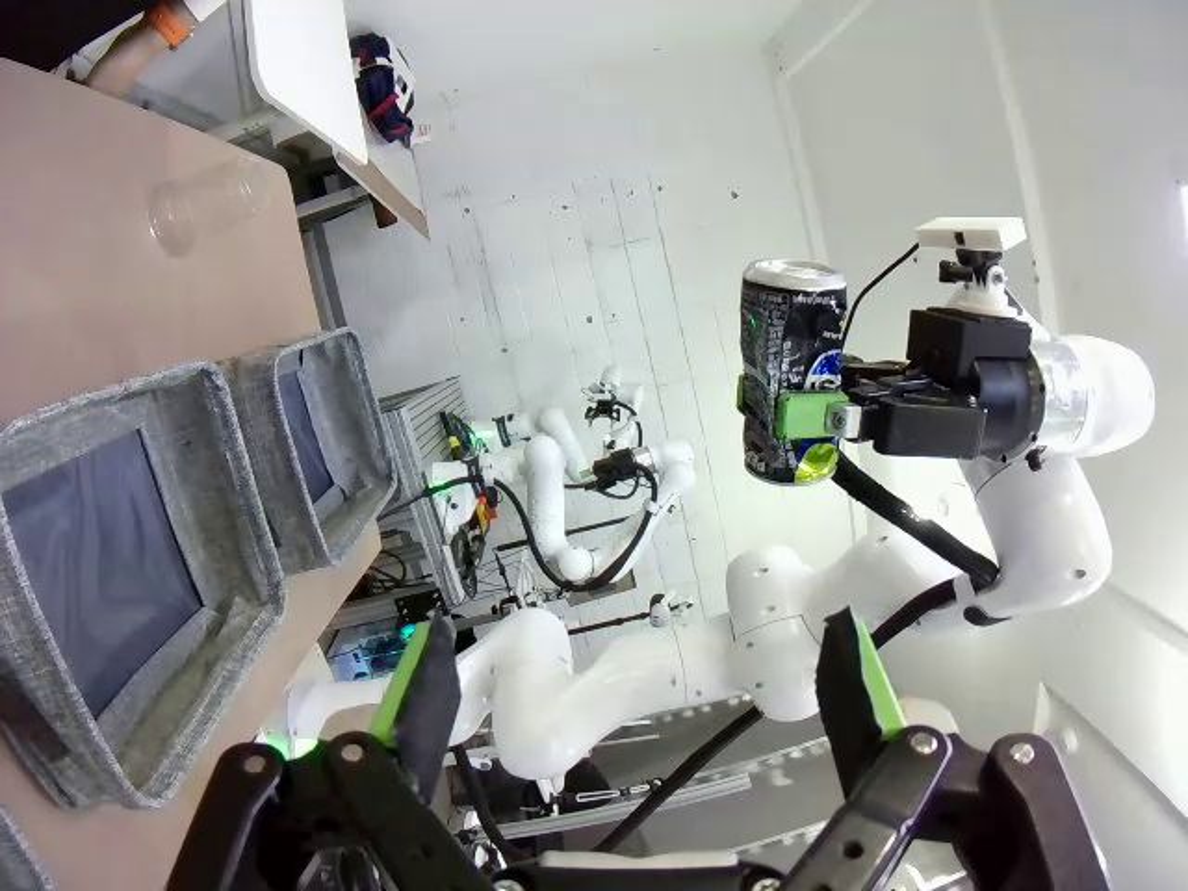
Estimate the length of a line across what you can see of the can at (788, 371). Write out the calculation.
Actual span ≈ 4.9 cm
Edges: (744, 370), (840, 374)
Span in the image = √((840 - 744)² + (374 - 370)²) = 96 px
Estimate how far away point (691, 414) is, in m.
3.65
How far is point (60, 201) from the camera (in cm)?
36.9
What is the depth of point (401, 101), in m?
2.07
